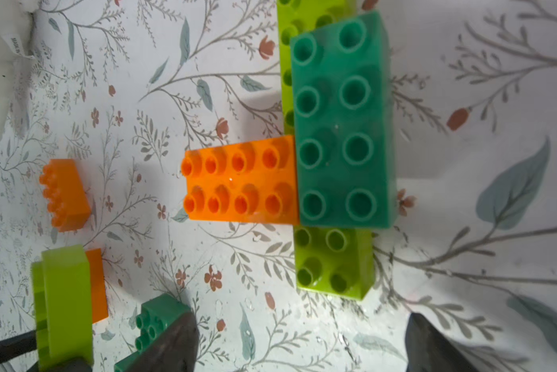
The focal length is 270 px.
Question: I want to add a text label beside the orange brick at (60, 178) on its side away from the gripper. Should it go to the left or right of the orange brick at (60, 178)?
Answer: left

Question: Which side of the lime base brick at (333, 253), left or right as the camera sees it, would you poke so that it slides farther from the orange brick at (60, 178)?
Answer: left

